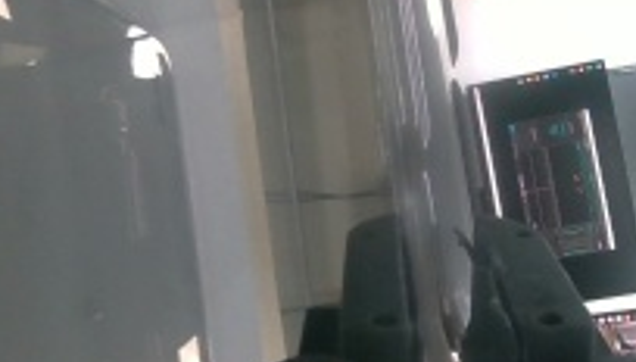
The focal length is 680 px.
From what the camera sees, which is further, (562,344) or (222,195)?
(222,195)

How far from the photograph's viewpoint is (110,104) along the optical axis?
0.26 m

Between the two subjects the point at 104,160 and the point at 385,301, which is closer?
the point at 385,301

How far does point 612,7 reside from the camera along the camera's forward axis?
4.05 m

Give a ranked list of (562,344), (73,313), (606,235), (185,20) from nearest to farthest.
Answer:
(562,344), (73,313), (185,20), (606,235)

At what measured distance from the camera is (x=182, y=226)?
0.29m

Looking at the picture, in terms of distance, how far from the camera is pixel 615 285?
63.38 inches

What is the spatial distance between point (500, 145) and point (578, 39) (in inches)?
106.87

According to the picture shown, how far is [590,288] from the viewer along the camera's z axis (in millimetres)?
1625

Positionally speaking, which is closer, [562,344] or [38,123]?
[562,344]

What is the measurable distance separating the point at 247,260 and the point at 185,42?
0.363 feet

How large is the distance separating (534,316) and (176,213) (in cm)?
23.2

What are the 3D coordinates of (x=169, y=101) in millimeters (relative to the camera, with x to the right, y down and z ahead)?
(-63, -34, 303)

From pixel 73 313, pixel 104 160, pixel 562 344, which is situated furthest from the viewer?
pixel 104 160

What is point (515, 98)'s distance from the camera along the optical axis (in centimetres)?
174.6

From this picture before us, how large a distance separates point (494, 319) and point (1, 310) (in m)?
0.15

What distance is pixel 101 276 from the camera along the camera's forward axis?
229 mm

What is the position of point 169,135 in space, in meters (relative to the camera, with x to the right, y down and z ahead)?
(-0.062, -0.019, 0.297)

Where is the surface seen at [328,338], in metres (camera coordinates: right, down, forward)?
(0.001, 0.019, 0.080)

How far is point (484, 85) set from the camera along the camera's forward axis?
1.78 m

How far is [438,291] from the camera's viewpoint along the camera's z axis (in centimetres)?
9.1

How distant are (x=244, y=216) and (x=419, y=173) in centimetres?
26.9
